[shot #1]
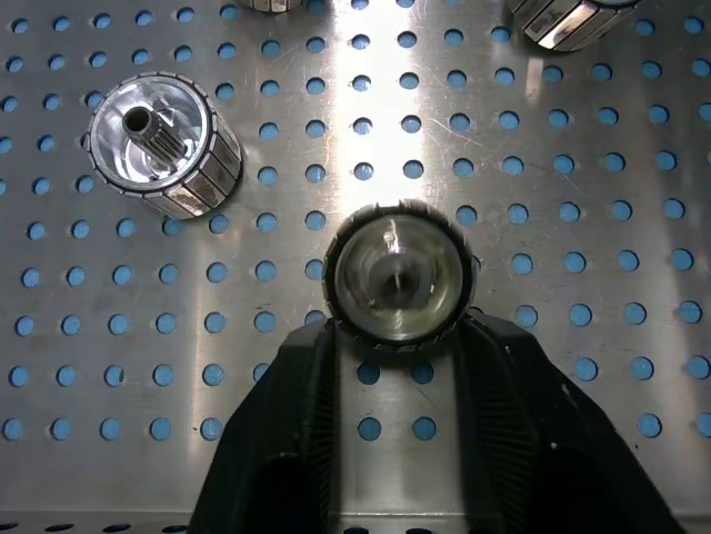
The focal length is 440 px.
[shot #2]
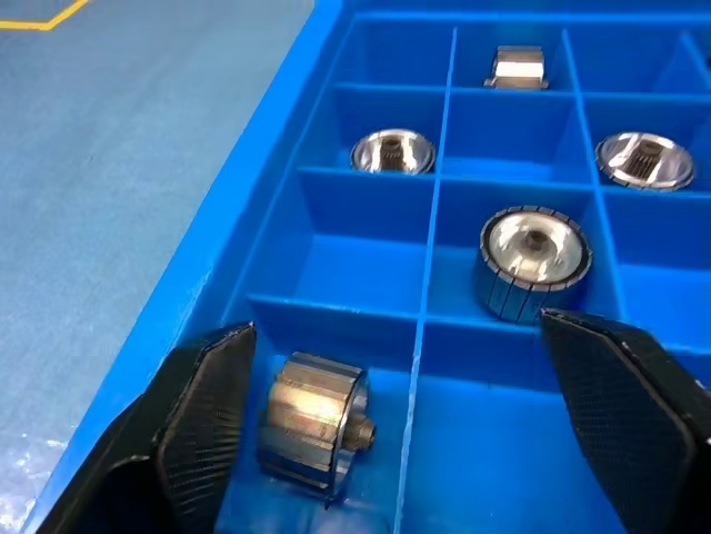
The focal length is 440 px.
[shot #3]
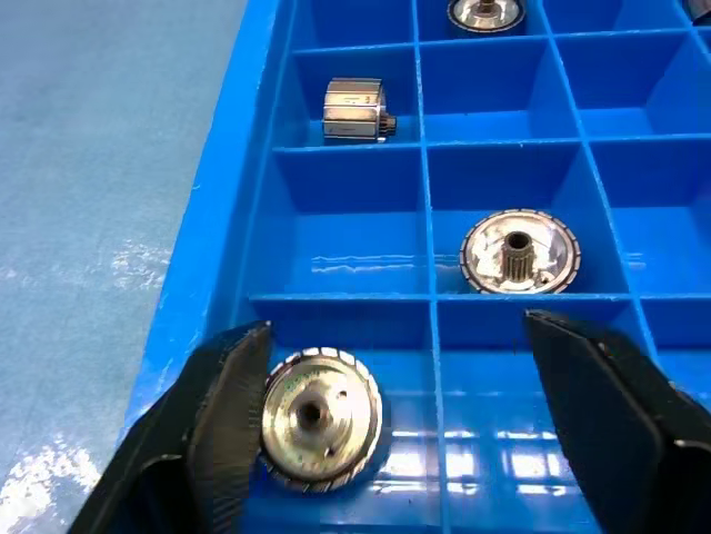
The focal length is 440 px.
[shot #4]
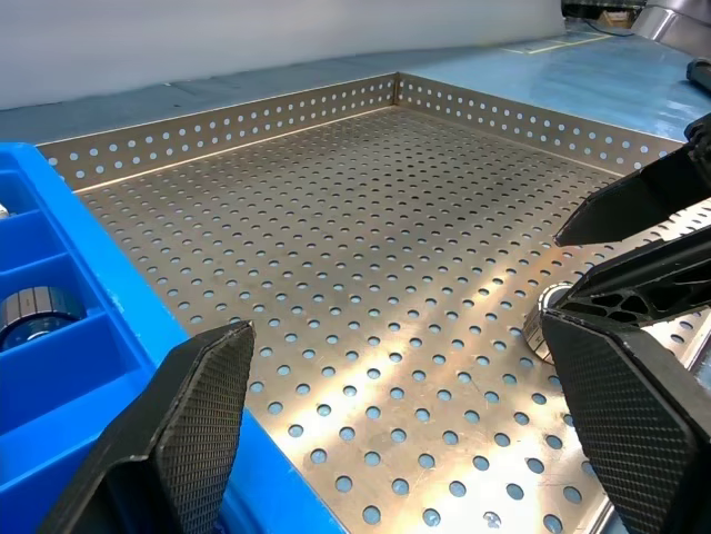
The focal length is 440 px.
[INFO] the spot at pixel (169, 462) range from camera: 2.5 inches
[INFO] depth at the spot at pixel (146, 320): 5.7 inches
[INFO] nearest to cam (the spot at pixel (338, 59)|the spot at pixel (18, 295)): the spot at pixel (18, 295)
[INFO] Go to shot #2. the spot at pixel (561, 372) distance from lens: 3.7 inches
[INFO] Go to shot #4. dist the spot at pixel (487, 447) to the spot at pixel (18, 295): 8.1 inches
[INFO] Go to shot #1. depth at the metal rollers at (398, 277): 4.2 inches
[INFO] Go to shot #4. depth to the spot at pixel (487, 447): 7.1 inches
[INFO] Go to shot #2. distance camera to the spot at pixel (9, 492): 5.3 inches
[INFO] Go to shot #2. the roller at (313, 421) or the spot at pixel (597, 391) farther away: the roller at (313, 421)
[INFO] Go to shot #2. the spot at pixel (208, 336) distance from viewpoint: 3.6 inches
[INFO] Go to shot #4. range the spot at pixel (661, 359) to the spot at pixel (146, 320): 5.6 inches
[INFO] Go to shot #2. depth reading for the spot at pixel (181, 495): 2.5 inches
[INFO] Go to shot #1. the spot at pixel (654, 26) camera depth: 5.2 inches
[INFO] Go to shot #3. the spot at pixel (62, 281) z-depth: 6.9 inches
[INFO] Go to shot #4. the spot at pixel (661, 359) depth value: 2.8 inches
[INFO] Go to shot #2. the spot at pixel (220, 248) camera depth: 4.6 inches
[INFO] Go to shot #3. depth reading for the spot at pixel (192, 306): 4.2 inches
